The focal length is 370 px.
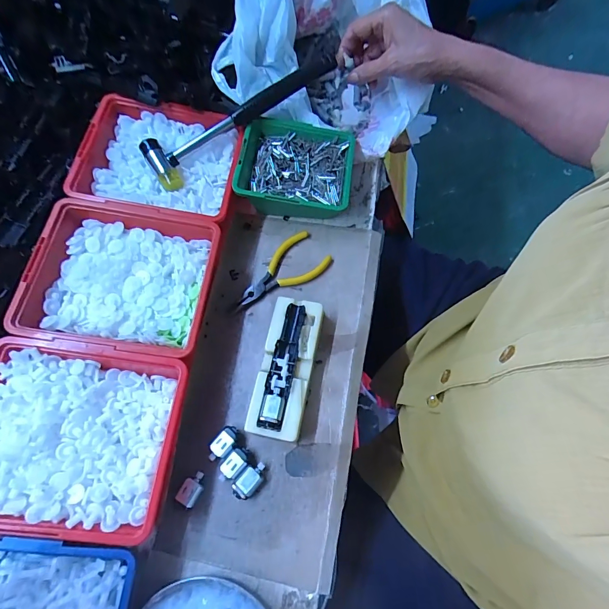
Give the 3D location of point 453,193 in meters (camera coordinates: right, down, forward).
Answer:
(0.503, -0.377, 1.236)

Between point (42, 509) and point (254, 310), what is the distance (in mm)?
240

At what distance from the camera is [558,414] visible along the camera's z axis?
0.605 ft

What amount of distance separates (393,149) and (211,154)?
22.3cm

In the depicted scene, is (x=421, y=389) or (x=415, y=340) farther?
(x=415, y=340)

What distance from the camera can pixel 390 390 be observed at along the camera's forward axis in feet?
1.51

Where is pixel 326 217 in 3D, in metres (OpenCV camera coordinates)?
(0.026, -0.103, 0.433)

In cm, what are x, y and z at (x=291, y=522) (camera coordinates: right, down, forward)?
(-1.1, 19.4, 32.4)

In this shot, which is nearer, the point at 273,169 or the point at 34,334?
the point at 34,334

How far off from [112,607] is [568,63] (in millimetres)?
2219

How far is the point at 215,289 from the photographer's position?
0.41 m

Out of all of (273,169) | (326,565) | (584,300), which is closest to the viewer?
(584,300)

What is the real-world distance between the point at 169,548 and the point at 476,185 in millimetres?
1308

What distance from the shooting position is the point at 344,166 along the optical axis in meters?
0.42

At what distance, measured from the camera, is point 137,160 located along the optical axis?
422 millimetres

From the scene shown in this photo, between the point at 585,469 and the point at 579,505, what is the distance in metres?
0.02

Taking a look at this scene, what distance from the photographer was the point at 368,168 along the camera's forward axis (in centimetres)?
46.0

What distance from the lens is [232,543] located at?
32.1 centimetres

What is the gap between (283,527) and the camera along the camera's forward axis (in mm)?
323

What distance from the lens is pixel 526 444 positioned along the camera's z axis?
20.0 centimetres

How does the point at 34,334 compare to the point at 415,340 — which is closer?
the point at 34,334

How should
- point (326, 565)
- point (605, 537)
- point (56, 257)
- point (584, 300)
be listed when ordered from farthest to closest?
1. point (56, 257)
2. point (326, 565)
3. point (584, 300)
4. point (605, 537)

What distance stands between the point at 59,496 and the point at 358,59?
534 mm
